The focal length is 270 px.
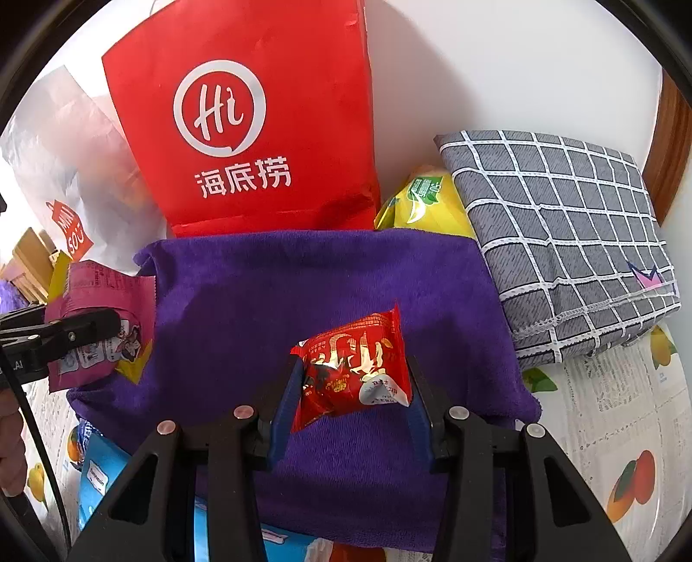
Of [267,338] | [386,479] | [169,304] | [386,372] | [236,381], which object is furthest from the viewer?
[169,304]

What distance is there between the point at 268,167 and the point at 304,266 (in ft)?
0.297

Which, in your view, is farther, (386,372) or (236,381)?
(236,381)

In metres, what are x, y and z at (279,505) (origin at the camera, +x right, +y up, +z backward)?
(-0.042, -0.122, -0.114)

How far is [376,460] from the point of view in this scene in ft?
0.428

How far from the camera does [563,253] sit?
0.569 feet

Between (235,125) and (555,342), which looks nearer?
(555,342)

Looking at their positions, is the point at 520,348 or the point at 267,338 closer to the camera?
the point at 520,348

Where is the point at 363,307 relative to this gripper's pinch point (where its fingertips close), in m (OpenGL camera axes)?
(0.008, 0.027, -0.074)

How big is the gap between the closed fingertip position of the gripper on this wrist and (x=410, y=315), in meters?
0.079

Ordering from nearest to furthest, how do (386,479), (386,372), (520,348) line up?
(386,372) < (386,479) < (520,348)

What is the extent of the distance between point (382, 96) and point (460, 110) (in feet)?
0.284

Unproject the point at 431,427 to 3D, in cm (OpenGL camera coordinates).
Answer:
(2.4, -4.0, -7.0)

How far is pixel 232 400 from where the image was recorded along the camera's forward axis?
16.3cm

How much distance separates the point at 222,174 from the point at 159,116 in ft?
0.280

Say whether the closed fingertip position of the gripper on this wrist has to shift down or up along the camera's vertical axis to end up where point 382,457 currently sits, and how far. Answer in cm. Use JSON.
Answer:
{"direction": "down", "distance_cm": 5.6}

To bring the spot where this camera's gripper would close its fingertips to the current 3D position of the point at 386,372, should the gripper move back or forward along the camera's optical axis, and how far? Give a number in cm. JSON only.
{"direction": "back", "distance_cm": 2.8}

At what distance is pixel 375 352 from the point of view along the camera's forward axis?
0.109 m

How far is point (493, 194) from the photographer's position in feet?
0.629

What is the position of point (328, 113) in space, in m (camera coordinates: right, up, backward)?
(-0.016, 0.125, -0.154)

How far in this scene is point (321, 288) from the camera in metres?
0.219

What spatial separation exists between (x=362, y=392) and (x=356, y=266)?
0.451 ft

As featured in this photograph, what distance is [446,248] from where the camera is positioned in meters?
0.198

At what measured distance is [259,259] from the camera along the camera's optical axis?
23.4 centimetres

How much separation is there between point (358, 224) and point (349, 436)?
0.169 m

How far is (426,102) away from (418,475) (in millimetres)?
323

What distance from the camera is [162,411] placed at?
0.506ft
